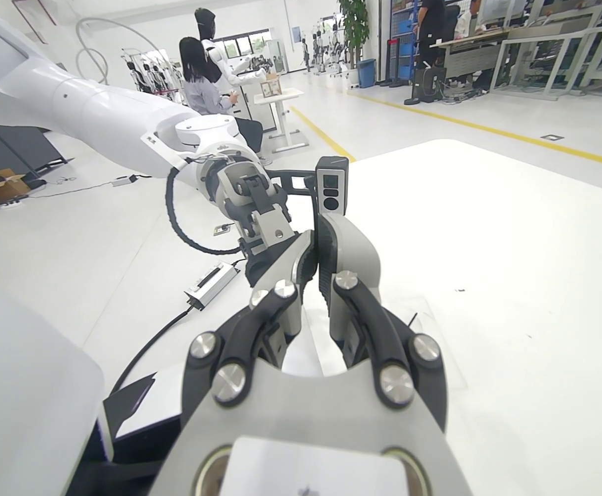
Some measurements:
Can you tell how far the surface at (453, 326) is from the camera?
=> Roughly 26.5 cm from the viewpoint.
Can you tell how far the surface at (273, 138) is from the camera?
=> Roughly 329.6 cm from the viewpoint.
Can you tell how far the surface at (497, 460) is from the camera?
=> Roughly 18.8 cm from the viewpoint.
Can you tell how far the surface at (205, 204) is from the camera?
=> Roughly 217.0 cm from the viewpoint.
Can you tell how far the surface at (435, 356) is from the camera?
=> Roughly 6.5 cm from the viewpoint.
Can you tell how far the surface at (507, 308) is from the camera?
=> Roughly 26.4 cm from the viewpoint.
